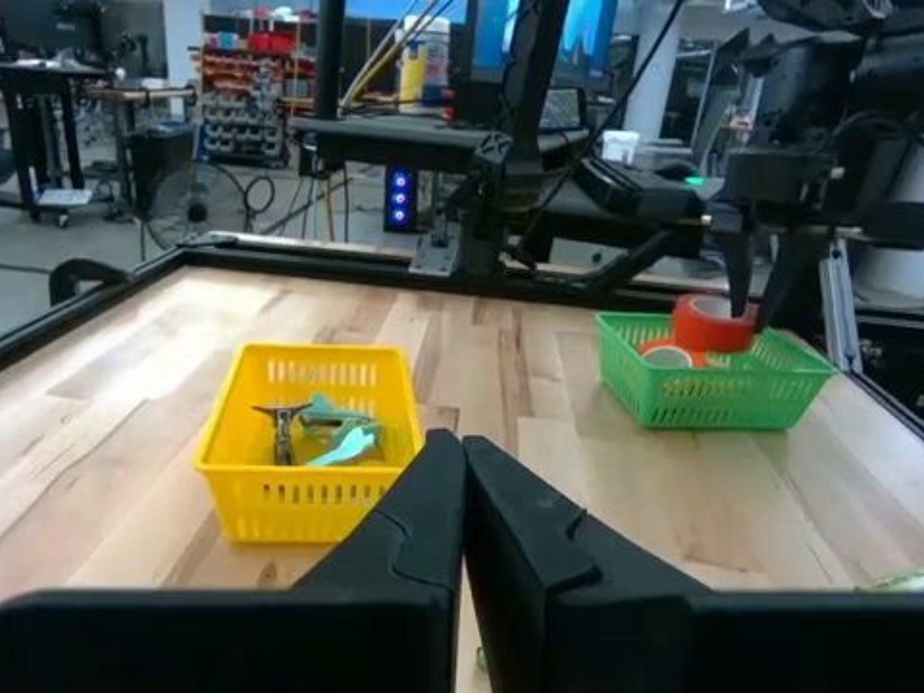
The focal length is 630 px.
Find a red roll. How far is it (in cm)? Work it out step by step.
Pixel: (709, 330)
Opposite edges: (714, 297), (714, 351)
Apparent span = 351 − 297 = 54 px
Real span ≈ 4.6 cm
Distance = focal length × real span / apparent span = 630 × 4.6 / 54 = 53.7 cm
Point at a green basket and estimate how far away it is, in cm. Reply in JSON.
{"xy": [755, 391], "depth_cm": 48.2}
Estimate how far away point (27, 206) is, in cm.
336.7
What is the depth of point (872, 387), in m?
0.583
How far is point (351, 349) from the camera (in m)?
0.447
